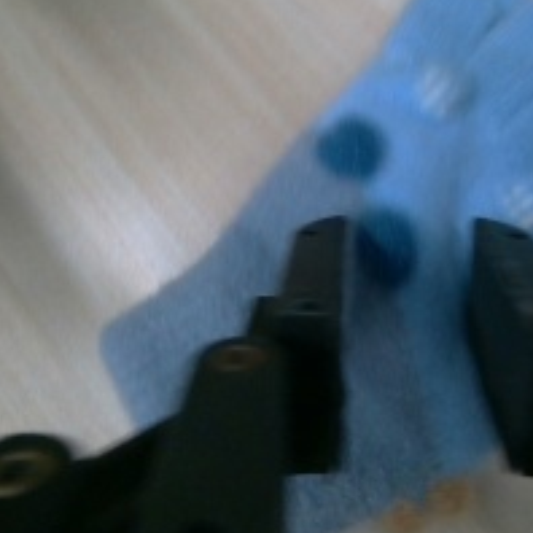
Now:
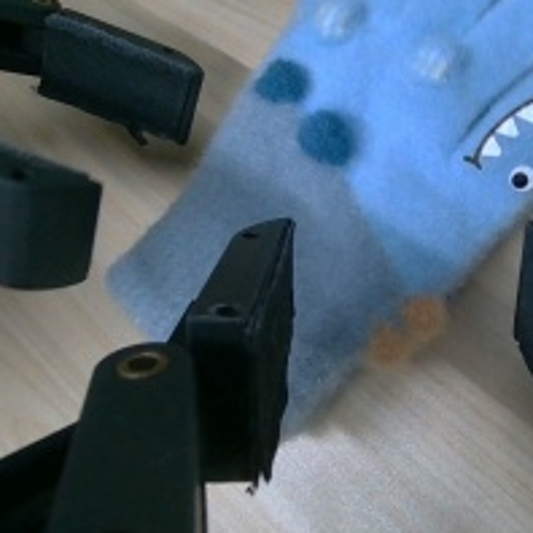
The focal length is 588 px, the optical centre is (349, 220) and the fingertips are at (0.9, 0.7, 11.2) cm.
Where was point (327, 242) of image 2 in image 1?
[373, 374]
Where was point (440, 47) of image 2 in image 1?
out of view
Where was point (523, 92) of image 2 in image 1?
out of view
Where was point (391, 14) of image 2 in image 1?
[501, 116]
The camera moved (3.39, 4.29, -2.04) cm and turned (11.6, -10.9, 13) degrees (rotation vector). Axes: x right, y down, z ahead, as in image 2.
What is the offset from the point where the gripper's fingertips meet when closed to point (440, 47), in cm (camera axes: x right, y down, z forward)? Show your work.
Match in image 1: out of view, so can't triangulate
Depth by eye ≈ 14.0 cm
Right of the camera = (x − centre x) × depth / focal length = (440 − 349) × 14.0 / 588 = 2.2 cm
Down from the camera = (y − centre y) × depth / focal length = (47 − 220) × 14.0 / 588 = -4.1 cm
From the fingertips = (right, down, depth) − fingertips = (2.2, -4.1, 14.0) − (0.9, 0.7, 11.2) = (1.3, -4.8, 2.8) cm
Between the fingers? no
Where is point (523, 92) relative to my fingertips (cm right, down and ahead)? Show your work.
Match in image 1: out of view, so can't triangulate
Depth by eye ≈ 13.6 cm
Right of the camera = (x − centre x) × depth / focal length = (523 − 349) × 13.6 / 588 = 4.0 cm
Down from the camera = (y − centre y) × depth / focal length = (92 − 220) × 13.6 / 588 = -3.0 cm
From the fingertips = (right, down, depth) − fingertips = (4.0, -3.0, 13.6) − (0.9, 0.7, 11.2) = (3.1, -3.7, 2.4) cm
Between the fingers? no
